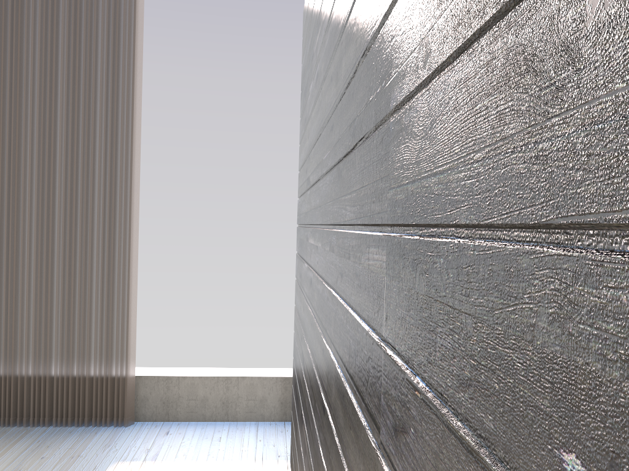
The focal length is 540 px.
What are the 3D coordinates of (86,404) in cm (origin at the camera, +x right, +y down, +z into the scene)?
(-124, 92, 297)

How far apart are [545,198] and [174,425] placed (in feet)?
10.2

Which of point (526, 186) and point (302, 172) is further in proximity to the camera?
point (302, 172)

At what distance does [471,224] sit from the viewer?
1.17ft

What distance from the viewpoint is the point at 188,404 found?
3.09 metres

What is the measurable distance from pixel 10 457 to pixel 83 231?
1153mm

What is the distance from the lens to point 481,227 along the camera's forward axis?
1.14 feet

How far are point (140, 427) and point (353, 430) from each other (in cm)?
254

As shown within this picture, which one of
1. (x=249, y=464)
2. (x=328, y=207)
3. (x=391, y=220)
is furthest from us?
(x=249, y=464)

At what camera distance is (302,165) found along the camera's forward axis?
231 centimetres

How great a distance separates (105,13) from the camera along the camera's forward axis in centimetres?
295

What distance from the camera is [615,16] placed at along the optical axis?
0.69 ft

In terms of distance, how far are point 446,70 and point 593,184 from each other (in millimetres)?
236

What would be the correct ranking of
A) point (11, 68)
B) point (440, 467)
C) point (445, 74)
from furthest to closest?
point (11, 68) > point (445, 74) > point (440, 467)

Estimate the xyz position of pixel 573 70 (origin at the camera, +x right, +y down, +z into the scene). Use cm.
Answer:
(11, -7, 24)

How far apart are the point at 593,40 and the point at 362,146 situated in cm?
56

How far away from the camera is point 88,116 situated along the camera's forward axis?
9.64 ft

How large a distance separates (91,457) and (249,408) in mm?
873

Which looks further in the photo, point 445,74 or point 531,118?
point 445,74

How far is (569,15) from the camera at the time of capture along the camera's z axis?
0.24 m

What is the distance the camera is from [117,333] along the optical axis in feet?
9.76

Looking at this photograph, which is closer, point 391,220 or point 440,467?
point 440,467

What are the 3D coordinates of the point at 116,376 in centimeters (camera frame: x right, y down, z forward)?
(-108, 77, 298)
